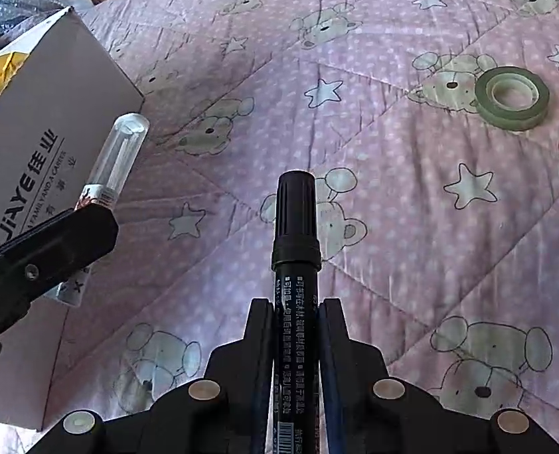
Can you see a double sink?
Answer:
no
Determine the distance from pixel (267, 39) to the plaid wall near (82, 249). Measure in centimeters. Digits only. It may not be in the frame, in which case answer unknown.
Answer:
unknown
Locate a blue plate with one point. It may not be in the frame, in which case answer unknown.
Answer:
unknown
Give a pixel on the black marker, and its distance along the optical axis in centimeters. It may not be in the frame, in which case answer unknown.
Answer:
(295, 287), 12.4 centimeters
